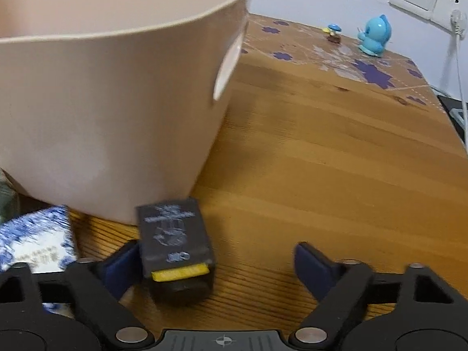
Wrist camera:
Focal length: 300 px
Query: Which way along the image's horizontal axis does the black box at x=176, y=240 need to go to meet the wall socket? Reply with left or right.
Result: right
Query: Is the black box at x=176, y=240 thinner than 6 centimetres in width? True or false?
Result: true
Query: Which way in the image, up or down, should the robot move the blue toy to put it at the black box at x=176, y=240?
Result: down
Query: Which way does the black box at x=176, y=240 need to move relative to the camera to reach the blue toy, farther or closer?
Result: farther
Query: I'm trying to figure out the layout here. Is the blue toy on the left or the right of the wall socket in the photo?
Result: left
